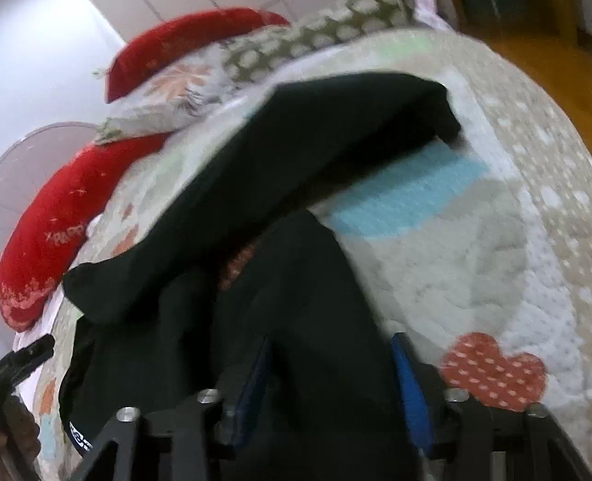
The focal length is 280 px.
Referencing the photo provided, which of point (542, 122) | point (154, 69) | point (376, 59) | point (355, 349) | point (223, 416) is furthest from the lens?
point (154, 69)

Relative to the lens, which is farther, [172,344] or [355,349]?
[172,344]

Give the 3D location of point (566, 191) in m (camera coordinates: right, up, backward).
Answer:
(0.157, 0.035, -0.109)

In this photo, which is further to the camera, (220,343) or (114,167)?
(114,167)

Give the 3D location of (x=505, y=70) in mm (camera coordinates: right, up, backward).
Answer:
(221, 198, -207)

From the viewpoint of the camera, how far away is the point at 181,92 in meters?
0.586

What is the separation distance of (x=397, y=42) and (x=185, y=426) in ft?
1.539

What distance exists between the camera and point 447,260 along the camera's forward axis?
125mm

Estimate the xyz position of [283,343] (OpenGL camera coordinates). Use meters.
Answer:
(-0.006, -0.047, -0.124)

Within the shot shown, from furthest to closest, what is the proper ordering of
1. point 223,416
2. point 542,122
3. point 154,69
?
point 154,69, point 542,122, point 223,416

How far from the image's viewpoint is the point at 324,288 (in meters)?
0.135

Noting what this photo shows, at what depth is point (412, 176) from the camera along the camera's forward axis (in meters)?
0.163

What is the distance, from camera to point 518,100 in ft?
0.547

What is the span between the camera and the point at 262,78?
1.695ft

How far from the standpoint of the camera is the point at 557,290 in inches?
3.45

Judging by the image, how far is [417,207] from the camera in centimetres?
14.9

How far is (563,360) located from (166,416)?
0.501 ft

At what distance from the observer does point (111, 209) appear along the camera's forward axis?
0.583m

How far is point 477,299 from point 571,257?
6.0cm

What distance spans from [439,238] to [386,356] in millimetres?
68

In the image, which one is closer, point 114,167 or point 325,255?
point 325,255

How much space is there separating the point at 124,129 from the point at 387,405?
82.1 centimetres

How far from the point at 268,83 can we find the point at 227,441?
56.8 centimetres
